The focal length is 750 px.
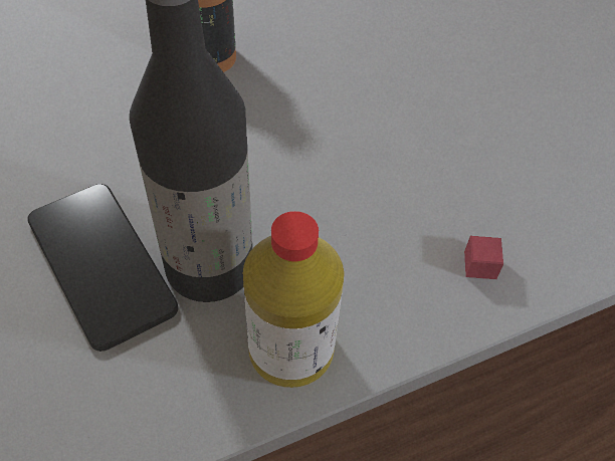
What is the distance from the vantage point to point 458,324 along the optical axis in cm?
62.5

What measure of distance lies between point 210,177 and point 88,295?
189 mm

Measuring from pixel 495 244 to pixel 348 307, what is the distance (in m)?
0.138

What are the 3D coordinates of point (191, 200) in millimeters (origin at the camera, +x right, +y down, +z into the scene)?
(-79, -20, 515)

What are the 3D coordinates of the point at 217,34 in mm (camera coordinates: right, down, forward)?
(-88, -193, 744)

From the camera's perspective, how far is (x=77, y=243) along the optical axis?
0.650 meters

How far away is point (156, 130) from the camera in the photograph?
0.472 metres

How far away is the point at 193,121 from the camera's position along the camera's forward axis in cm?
46.6

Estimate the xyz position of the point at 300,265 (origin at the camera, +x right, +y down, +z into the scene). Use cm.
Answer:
(-0.4, 2.3, 48.1)

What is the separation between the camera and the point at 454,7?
86.1 centimetres

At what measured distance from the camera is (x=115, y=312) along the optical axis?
61.3 centimetres

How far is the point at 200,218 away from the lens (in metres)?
0.533

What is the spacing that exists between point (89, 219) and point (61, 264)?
1.96 inches

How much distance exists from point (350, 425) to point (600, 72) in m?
0.709

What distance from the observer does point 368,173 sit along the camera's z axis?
2.349 ft

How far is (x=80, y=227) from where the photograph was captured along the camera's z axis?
2.165 ft

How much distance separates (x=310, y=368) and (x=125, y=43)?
43.3 centimetres
